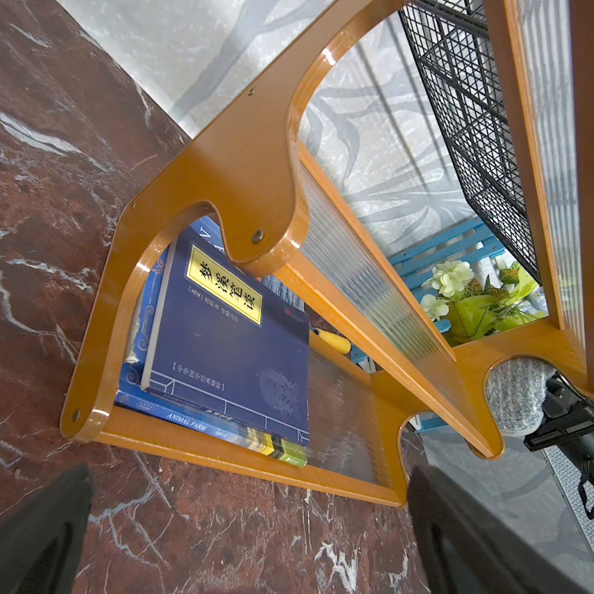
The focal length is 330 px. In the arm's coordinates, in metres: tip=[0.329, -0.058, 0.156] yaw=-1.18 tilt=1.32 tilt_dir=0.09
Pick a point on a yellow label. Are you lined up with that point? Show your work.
Yellow label: pixel (207, 273)
Where the gripper would land if lowered straight down: (29, 536)
Error right in the picture ≈ 0.048 m
Error up in the picture ≈ 0.172 m
Picture right, in the arm's axes = (cos(yaw), sin(yaw)) = (cos(-1.18), sin(-1.18)) = (0.381, -0.925)
Picture up, in the arm's axes = (-sin(yaw), cos(yaw)) = (0.925, 0.381)
Move = error right × picture right + error up × picture up = 0.048 × (0.381, -0.925) + 0.172 × (0.925, 0.381) = (0.177, 0.021) m
New position = tip + move = (0.329, -0.058) + (0.177, 0.021) = (0.506, -0.037) m
Distance to move = √(0.177² + 0.021²) = 0.178 m
Lined up (within 0.02 m)? 0.178 ≥ 0.02, so no
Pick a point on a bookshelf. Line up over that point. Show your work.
Bookshelf: pixel (243, 176)
Where the gripper would land if lowered straight down: (29, 536)
Error right in the picture ≈ -0.011 m, after correcting for the viewing angle (in raw pixels, the point is right of the landing spot)
Error up in the picture ≈ 0.133 m
Picture right, in the arm's axes = (cos(yaw), sin(yaw)) = (cos(-1.18), sin(-1.18)) = (0.381, -0.925)
Picture up, in the arm's axes = (-sin(yaw), cos(yaw)) = (0.925, 0.381)
Move = error right × picture right + error up × picture up = -0.011 × (0.381, -0.925) + 0.133 × (0.925, 0.381) = (0.119, 0.061) m
New position = tip + move = (0.329, -0.058) + (0.119, 0.061) = (0.448, 0.003) m
Distance to move = √(0.119² + 0.061²) = 0.134 m
Lined up to begin with (within 0.02 m)? 0.134 ≥ 0.02, so no
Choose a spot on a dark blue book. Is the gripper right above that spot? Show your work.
Dark blue book: pixel (229, 351)
Where the gripper would land if lowered straight down: (29, 536)
Error right in the picture ≈ 0.086 m
Error up in the picture ≈ 0.121 m
Picture right, in the arm's axes = (cos(yaw), sin(yaw)) = (cos(-1.18), sin(-1.18)) = (0.381, -0.925)
Picture up, in the arm's axes = (-sin(yaw), cos(yaw)) = (0.925, 0.381)
Move = error right × picture right + error up × picture up = 0.086 × (0.381, -0.925) + 0.121 × (0.925, 0.381) = (0.145, -0.033) m
New position = tip + move = (0.329, -0.058) + (0.145, -0.033) = (0.474, -0.091) m
Distance to move = √(0.145² + (-0.033)²) = 0.149 m
Lined up (within 0.02 m)? 0.149 ≥ 0.02, so no
